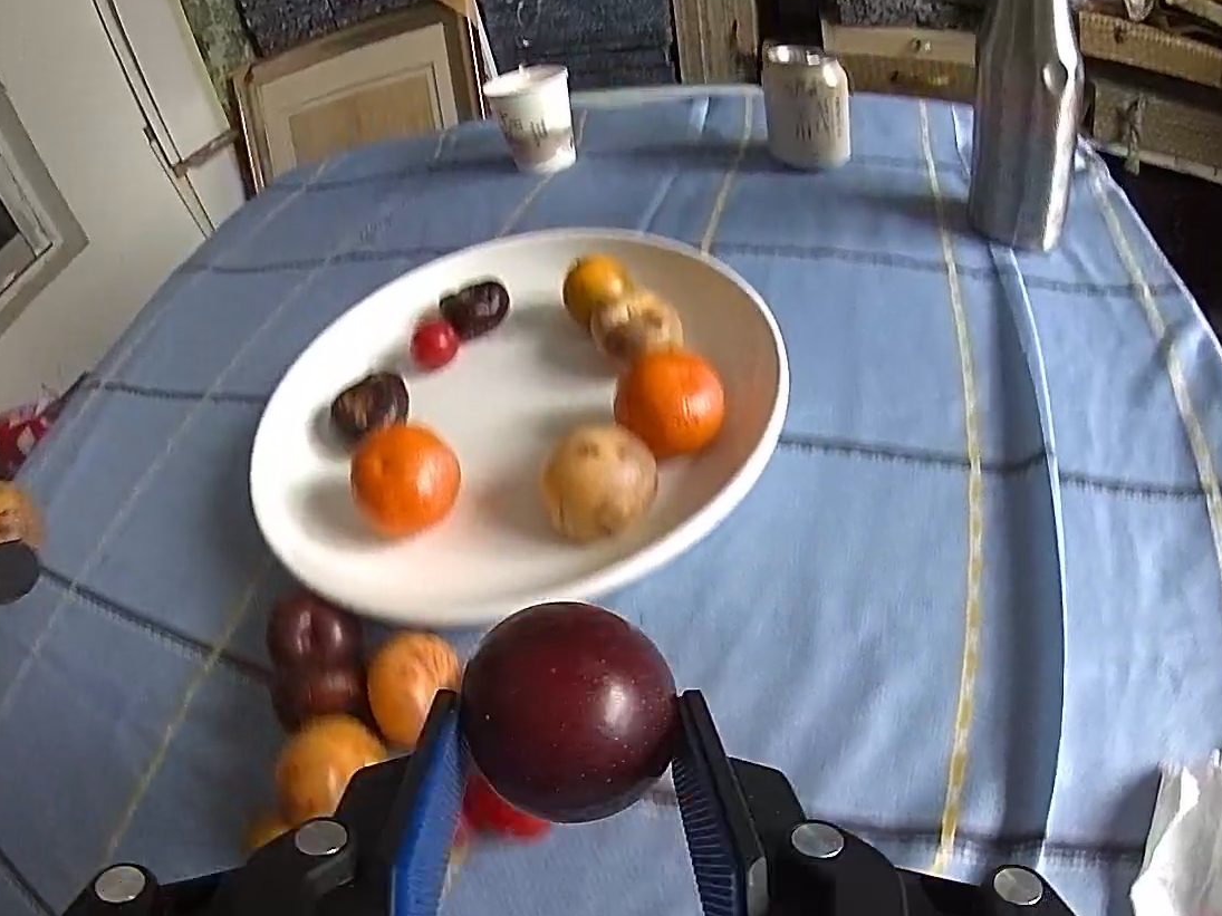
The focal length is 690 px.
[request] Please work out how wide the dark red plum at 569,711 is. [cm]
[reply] About 3.6 cm, judging by the image.
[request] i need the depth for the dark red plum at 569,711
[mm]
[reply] About 104 mm.
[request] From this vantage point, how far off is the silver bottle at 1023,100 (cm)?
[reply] It's roughly 28.1 cm from the lens.
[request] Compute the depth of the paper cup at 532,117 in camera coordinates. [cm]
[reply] Roughly 49.1 cm.
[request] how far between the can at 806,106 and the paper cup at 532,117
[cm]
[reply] The distance is about 22.2 cm.
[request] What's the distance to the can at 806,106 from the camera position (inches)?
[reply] Looks like 16.0 in.
